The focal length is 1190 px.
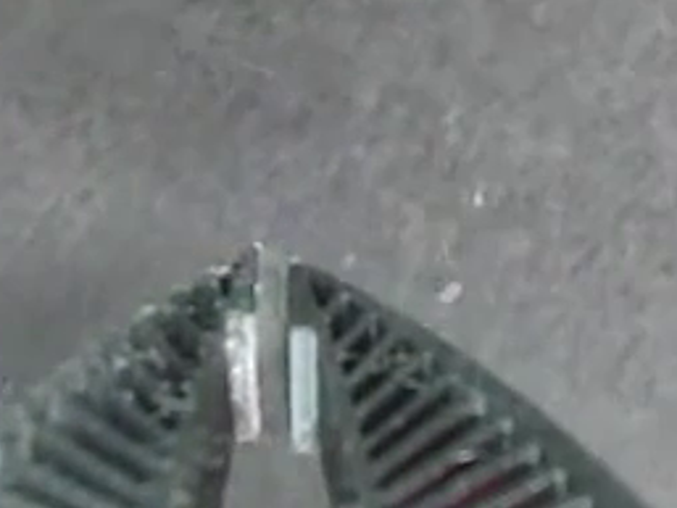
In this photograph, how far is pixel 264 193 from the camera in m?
0.138

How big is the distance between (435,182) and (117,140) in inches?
1.43

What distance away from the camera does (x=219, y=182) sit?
0.137m

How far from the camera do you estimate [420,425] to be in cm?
9.9

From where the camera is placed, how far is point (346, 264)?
5.61 inches

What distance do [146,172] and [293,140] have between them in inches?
0.69

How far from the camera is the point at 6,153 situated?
13.6 centimetres

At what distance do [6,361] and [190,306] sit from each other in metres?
0.050

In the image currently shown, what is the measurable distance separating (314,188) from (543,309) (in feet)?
0.103

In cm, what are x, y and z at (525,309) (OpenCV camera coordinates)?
(2.2, 0.6, 14.5)

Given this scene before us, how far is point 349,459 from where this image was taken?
97 millimetres

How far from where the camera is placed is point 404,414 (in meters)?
0.100

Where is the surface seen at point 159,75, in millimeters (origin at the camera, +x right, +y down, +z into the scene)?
(-20, -20, 130)

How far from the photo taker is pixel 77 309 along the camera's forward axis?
14.7 centimetres

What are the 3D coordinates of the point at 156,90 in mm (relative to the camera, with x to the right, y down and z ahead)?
(-20, -18, 131)

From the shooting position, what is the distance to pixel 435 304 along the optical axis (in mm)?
145

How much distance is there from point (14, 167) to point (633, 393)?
7.9 cm
